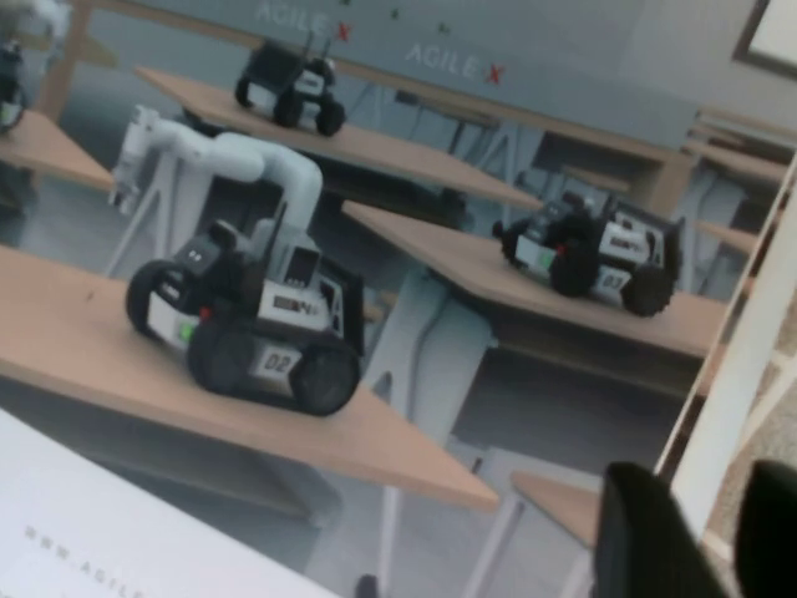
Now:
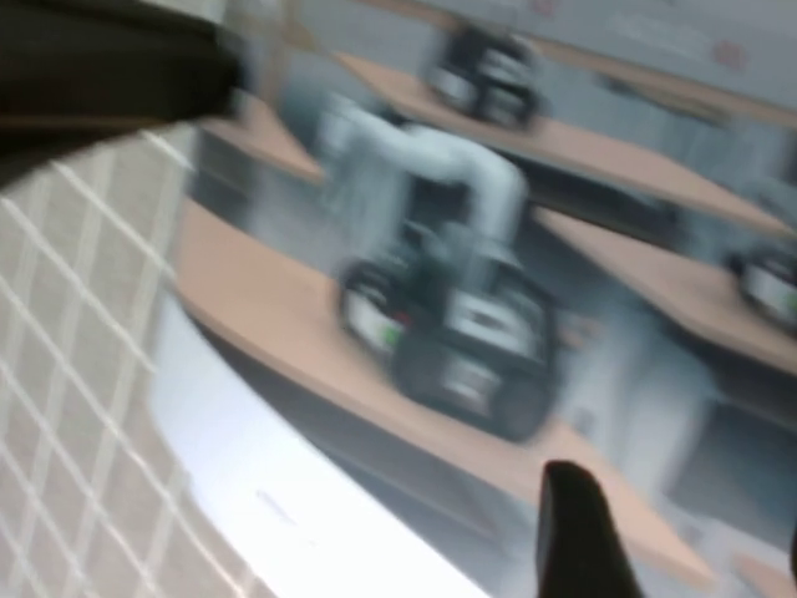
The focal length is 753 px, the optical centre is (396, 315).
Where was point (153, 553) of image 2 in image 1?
out of view
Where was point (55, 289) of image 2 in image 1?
out of view
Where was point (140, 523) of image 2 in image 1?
out of view
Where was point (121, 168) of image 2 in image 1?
out of view
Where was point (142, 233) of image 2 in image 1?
out of view
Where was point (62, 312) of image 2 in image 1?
out of view
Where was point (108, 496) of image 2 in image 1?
out of view
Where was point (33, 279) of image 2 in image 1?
out of view
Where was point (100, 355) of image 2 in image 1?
out of view
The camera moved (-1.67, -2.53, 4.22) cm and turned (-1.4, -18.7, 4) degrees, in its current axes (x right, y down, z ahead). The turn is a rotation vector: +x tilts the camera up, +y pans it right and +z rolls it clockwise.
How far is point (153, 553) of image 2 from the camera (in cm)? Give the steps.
Same point in image 1: out of view, so can't triangulate
Depth: about 30.2 cm
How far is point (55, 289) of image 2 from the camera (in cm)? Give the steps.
Same point in image 1: out of view, so can't triangulate
Depth: about 34.3 cm
